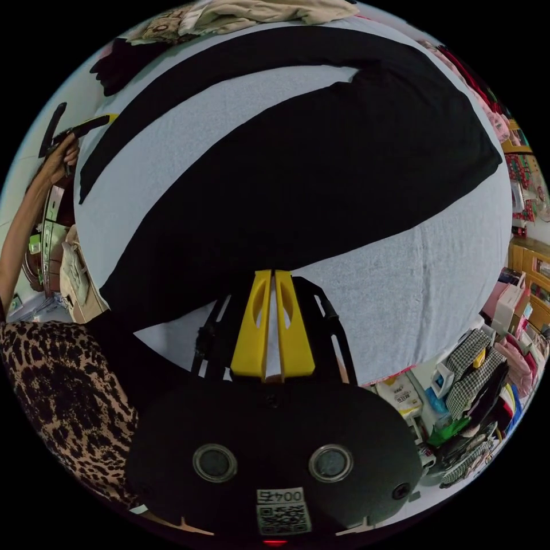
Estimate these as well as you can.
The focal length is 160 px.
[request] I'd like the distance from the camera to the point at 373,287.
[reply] 208 mm.
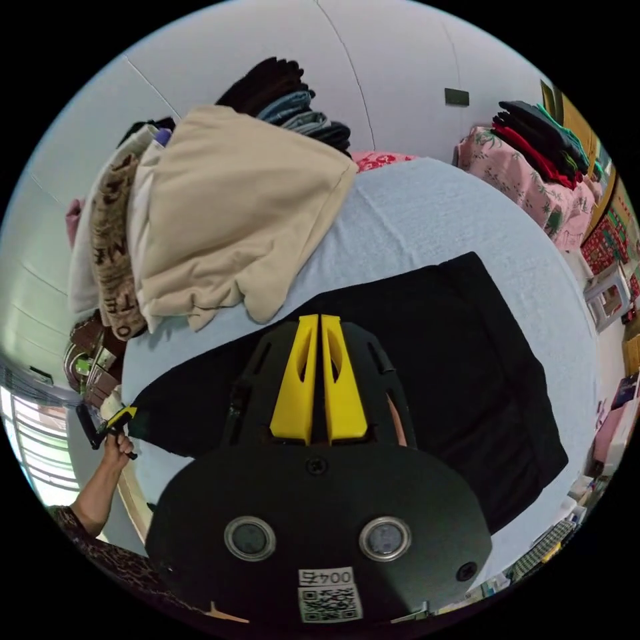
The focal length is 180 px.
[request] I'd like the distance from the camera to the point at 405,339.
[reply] 221 mm.
